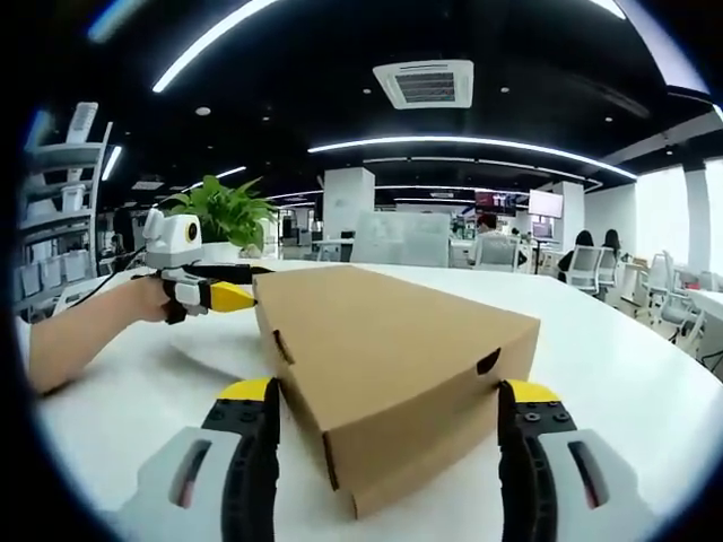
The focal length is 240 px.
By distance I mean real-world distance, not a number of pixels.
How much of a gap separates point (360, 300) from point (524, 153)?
16.914 ft

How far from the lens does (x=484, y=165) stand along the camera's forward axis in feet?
16.165

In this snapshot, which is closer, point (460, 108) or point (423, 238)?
point (423, 238)

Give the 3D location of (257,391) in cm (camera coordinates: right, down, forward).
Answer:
(-5.5, 5.2, 8.7)

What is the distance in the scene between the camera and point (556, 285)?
2.299 ft

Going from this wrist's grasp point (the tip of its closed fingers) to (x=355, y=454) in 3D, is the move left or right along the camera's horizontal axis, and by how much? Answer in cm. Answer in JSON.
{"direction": "left", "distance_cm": 2.1}

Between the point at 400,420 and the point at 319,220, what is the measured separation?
5.376 meters

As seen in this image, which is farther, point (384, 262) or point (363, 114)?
point (363, 114)

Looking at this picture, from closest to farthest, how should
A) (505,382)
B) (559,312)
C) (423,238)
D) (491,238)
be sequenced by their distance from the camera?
1. (505,382)
2. (559,312)
3. (423,238)
4. (491,238)

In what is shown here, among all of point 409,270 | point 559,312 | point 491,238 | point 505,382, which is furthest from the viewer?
point 491,238

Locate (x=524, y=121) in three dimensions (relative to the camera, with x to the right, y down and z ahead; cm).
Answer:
(213.1, -227.5, 248.2)

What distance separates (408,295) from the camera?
0.208 m

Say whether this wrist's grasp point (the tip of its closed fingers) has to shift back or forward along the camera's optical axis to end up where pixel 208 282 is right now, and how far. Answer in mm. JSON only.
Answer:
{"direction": "forward", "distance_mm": 67}

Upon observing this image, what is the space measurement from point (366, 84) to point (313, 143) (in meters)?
1.978

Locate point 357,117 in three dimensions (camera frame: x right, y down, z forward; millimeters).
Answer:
(-341, -2338, 2972)

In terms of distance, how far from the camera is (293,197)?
16.449 ft

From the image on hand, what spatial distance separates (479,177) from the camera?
16.888 ft

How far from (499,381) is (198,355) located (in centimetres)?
34.1

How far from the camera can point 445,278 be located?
2.543 ft

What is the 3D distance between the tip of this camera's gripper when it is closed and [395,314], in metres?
0.045

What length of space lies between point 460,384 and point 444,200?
5781 millimetres

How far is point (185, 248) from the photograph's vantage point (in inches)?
8.61

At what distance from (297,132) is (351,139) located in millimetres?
974

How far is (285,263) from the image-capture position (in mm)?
1018

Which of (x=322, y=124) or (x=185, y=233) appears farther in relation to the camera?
(x=322, y=124)

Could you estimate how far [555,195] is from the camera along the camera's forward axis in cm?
265.4

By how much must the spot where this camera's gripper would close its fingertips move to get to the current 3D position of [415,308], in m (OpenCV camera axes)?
(0.015, -0.030, 0.047)
